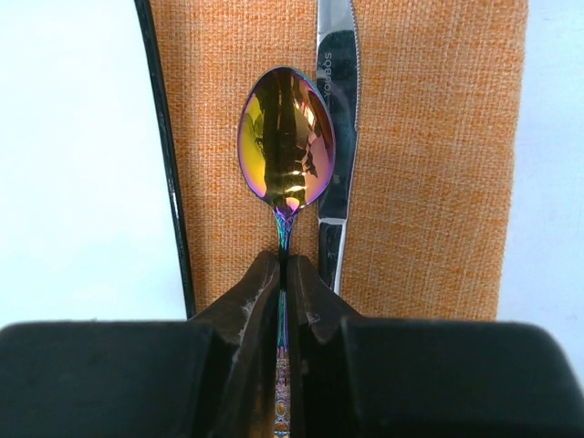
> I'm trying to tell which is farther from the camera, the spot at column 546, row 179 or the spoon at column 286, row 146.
The spot at column 546, row 179.
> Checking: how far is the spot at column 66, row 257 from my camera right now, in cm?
About 13.7 cm.
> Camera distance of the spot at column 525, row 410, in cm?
About 2.8 cm.
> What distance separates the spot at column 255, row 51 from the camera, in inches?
About 4.9 in.
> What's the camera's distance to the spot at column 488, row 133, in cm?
About 11.5 cm.
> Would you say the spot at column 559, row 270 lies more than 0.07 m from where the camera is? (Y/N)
Y.
